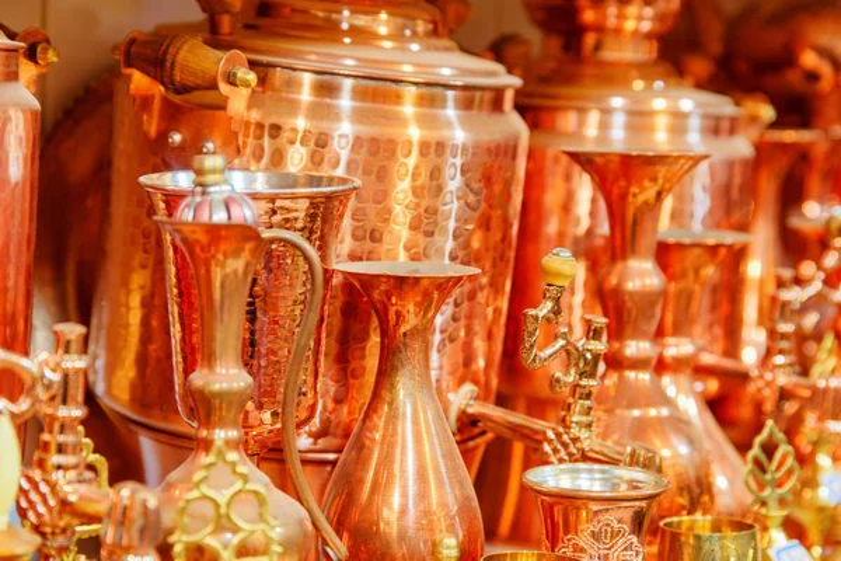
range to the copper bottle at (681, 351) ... 4.9 ft
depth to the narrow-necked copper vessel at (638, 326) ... 4.7 ft
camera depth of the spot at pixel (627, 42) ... 5.4 ft
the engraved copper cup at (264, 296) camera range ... 3.9 ft
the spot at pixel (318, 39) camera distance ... 4.5 ft
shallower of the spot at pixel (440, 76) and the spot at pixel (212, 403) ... The spot at pixel (212, 403)
